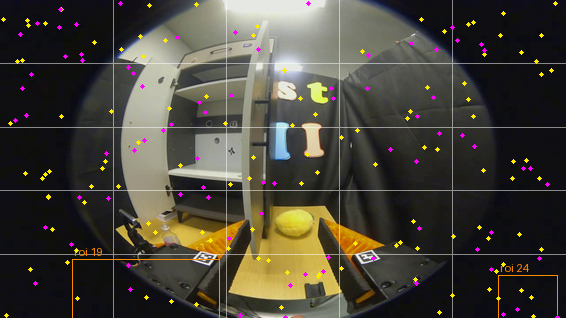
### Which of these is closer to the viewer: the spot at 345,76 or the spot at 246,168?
Comparing the spot at 345,76 with the spot at 246,168, the nearer to the camera is the spot at 246,168.

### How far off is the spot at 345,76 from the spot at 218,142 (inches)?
The direct distance between the spot at 218,142 and the spot at 345,76 works out to 62.0 in.

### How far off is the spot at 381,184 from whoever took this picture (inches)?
Looking through the camera, the spot at 381,184 is about 27.7 in away.

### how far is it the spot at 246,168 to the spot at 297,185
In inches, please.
The real-world distance between the spot at 246,168 and the spot at 297,185 is approximately 33.0 in.

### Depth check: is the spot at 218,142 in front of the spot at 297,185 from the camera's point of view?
yes

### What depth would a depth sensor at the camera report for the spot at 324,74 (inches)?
The spot at 324,74 is at a depth of 45.5 in.

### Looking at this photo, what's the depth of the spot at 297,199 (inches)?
Looking through the camera, the spot at 297,199 is about 42.0 in away.

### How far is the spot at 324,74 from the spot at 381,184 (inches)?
The spot at 324,74 and the spot at 381,184 sit about 50.7 in from each other.

